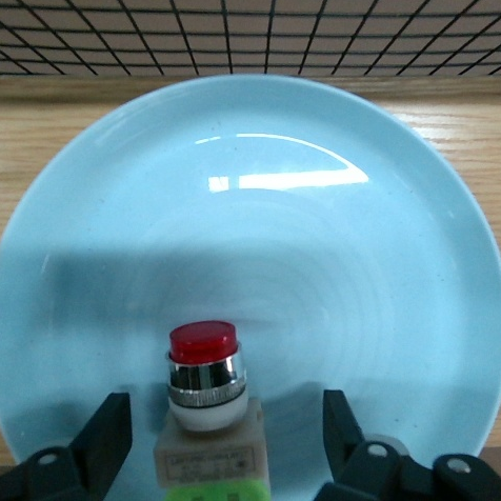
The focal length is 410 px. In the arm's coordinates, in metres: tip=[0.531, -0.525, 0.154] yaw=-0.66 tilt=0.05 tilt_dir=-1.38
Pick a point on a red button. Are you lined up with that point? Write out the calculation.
Red button: pixel (206, 401)
Spot straight below the gripper: (228, 407)
Error right in the image ≈ -0.006 m
Error up in the image ≈ 0.016 m
Image right, in the arm's axes = (cos(yaw), sin(yaw)) = (cos(-0.66), sin(-0.66)) = (0.790, -0.613)
Image up, in the arm's axes = (-sin(yaw), cos(yaw)) = (0.613, 0.790)
Move = error right × image right + error up × image up = -0.006 × (0.790, -0.613) + 0.016 × (0.613, 0.790) = (0.005, 0.016) m
Goal = tip + move = (0.531, -0.525) + (0.005, 0.016) = (0.536, -0.509) m
Length of the move = √(0.005² + 0.016²) = 0.017 m
Lined up (within 0.02 m)? 0.017 < 0.02, so yes
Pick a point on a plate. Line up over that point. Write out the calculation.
Plate: pixel (356, 269)
Spot straight below the gripper: (228, 407)
Error right in the image ≈ 0.053 m
Error up in the image ≈ 0.055 m
Image right, in the arm's axes = (cos(yaw), sin(yaw)) = (cos(-0.66), sin(-0.66)) = (0.790, -0.613)
Image up, in the arm's axes = (-sin(yaw), cos(yaw)) = (0.613, 0.790)
Move = error right × image right + error up × image up = 0.053 × (0.790, -0.613) + 0.055 × (0.613, 0.790) = (0.076, 0.011) m
Goal = tip + move = (0.531, -0.525) + (0.076, 0.011) = (0.607, -0.514) m
Length of the move = √(0.076² + 0.011²) = 0.077 m
Lined up already (within 0.02 m)? 0.077 ≥ 0.02, so no
